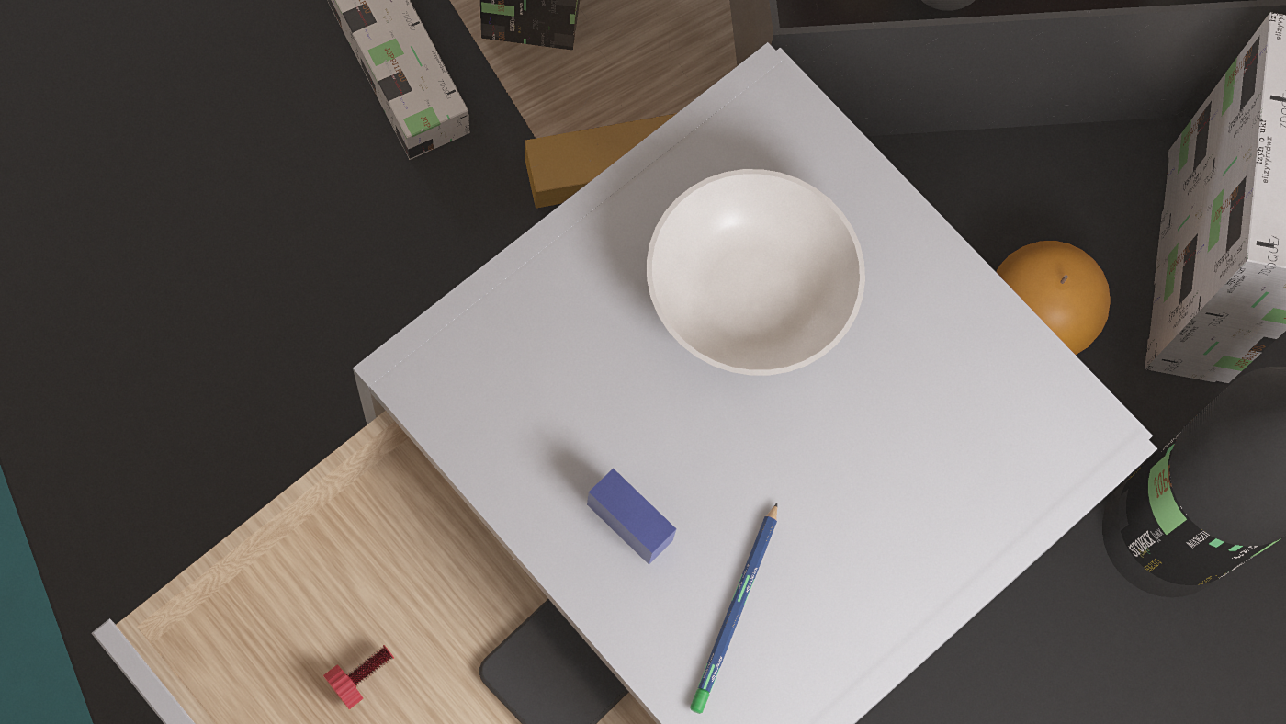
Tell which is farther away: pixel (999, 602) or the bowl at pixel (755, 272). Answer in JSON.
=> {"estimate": "pixel (999, 602)"}
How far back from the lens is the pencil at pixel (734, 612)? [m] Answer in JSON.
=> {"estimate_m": 1.11}
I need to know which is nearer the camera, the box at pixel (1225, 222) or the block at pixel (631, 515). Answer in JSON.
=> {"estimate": "block"}
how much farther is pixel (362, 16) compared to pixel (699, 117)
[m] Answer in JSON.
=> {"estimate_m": 0.25}
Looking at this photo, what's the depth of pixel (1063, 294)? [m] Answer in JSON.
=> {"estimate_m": 1.38}
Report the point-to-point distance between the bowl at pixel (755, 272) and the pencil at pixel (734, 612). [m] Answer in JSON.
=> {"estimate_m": 0.19}
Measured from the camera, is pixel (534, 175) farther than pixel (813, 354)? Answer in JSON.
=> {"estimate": true}
